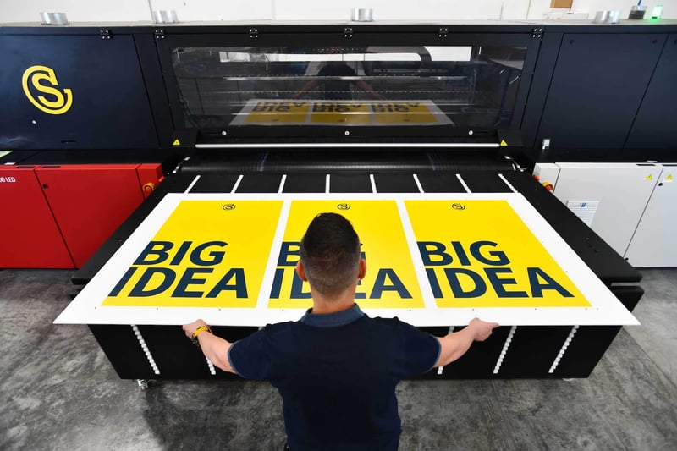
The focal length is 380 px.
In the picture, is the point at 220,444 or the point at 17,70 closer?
the point at 220,444

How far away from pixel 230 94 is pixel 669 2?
444 centimetres

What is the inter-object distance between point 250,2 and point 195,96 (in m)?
2.13

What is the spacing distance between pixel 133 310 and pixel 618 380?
2.40 metres

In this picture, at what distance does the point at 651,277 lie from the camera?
2826 millimetres

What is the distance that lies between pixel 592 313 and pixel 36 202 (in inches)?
122

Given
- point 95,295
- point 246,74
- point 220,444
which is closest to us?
point 95,295

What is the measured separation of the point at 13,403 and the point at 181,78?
195cm

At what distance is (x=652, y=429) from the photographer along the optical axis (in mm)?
1783

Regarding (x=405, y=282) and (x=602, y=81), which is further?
(x=602, y=81)

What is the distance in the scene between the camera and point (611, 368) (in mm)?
2094

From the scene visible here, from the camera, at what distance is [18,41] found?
2166mm

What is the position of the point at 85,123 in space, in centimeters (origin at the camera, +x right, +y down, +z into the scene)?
(-161, -65, 240)

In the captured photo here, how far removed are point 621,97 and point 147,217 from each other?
9.30 ft

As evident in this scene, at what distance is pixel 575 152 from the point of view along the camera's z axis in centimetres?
248

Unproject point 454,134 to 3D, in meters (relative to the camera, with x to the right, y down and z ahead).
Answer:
(0.74, -0.57, 2.38)

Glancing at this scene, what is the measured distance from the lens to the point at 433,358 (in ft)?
3.07

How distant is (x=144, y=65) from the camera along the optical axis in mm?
2221

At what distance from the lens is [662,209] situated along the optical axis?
2.51 metres

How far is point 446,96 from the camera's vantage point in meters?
2.35

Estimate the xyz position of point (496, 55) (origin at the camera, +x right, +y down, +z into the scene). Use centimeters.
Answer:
(92, -100, 221)

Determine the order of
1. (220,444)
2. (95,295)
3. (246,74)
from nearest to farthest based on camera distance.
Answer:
1. (95,295)
2. (220,444)
3. (246,74)

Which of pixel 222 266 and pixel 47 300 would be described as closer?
pixel 222 266
